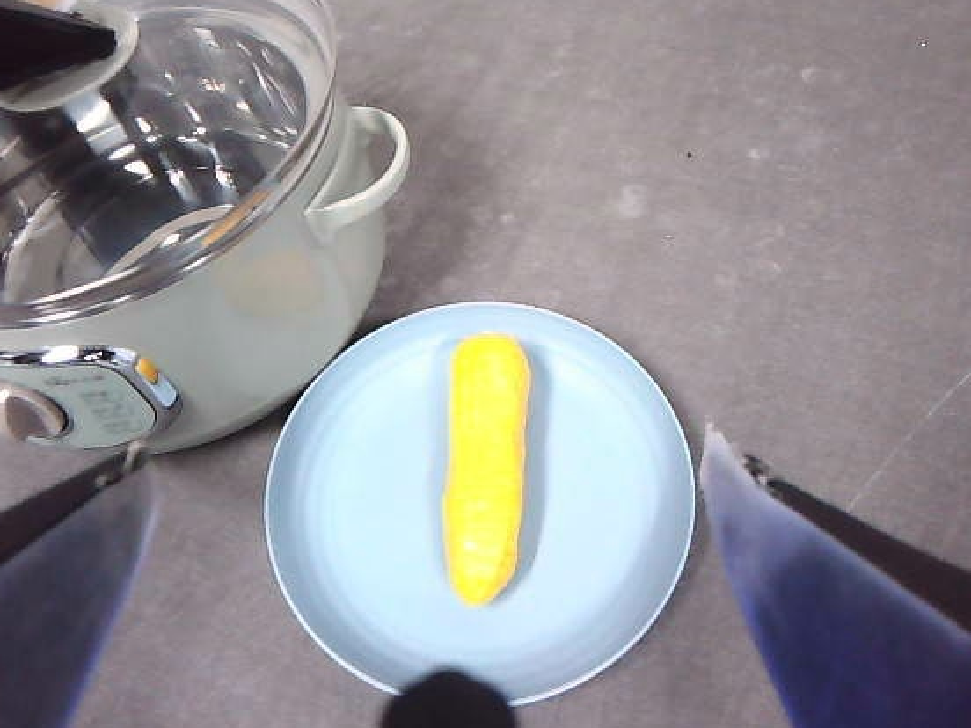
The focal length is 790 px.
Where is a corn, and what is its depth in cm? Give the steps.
Position in the image: (486, 459)
Edges: (477, 606), (493, 334)
Size in the image = √((493 - 477)² + (606 - 334)²) = 272 px
Actual size ≈ 12.8 cm
Depth = focal length · actual size / size in the image = 790 · 12.8 / 272 = 37.2 cm
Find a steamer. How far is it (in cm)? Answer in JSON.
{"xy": [282, 283], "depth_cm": 36.0}
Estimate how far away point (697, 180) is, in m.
0.490
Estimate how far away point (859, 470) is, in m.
0.371
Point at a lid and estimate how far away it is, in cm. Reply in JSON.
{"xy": [124, 159], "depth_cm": 46.9}
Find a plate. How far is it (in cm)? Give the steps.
Position in the image: (368, 510)
Edges: (267, 479), (696, 522)
Size in the image = √((696 - 267)² + (522 - 479)²) = 431 px
Actual size ≈ 20.0 cm
Depth = focal length · actual size / size in the image = 790 · 20.0 / 431 = 36.7 cm
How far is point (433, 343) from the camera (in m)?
0.430
